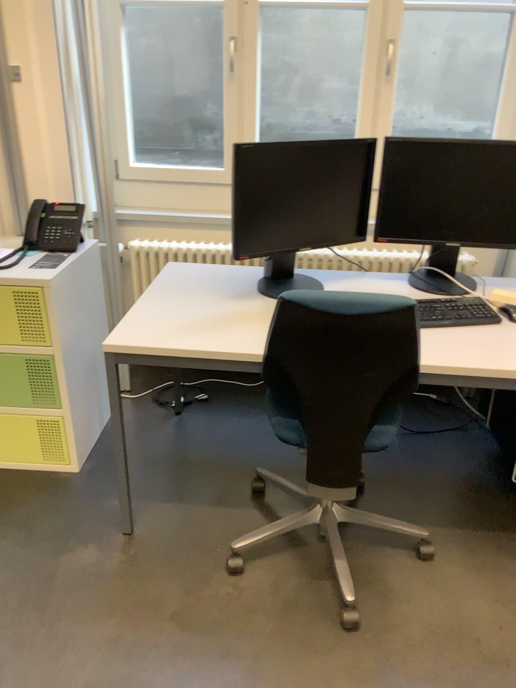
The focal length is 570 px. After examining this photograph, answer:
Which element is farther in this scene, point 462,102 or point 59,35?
point 462,102

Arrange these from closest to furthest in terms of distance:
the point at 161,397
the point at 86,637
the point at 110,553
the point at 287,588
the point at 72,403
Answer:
the point at 86,637 < the point at 287,588 < the point at 110,553 < the point at 72,403 < the point at 161,397

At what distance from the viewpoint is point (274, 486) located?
2135mm

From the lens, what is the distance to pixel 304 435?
1.63 meters

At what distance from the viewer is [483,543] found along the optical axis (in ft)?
6.38

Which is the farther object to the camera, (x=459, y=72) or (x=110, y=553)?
(x=459, y=72)

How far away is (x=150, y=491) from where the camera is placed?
2.16 m

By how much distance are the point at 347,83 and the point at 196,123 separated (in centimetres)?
121

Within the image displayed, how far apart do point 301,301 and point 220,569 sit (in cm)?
95

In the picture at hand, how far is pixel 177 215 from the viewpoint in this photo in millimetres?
2818

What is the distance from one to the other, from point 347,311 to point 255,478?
101cm

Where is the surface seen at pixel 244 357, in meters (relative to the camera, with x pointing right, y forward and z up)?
(-0.04, 1.63, -0.06)

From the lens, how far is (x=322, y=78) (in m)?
4.26

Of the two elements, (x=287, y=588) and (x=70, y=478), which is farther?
(x=70, y=478)

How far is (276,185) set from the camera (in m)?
1.86

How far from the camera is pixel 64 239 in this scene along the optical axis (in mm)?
2188

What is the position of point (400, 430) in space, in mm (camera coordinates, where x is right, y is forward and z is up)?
(649, 2572, -423)

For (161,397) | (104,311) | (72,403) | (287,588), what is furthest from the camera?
(161,397)

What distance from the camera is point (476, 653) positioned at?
1576mm

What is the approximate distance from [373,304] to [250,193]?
0.64m

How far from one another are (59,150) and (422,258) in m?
1.60

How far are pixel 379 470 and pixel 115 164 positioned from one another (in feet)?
6.23

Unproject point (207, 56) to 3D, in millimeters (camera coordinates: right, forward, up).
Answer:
(-383, 4359, 2145)
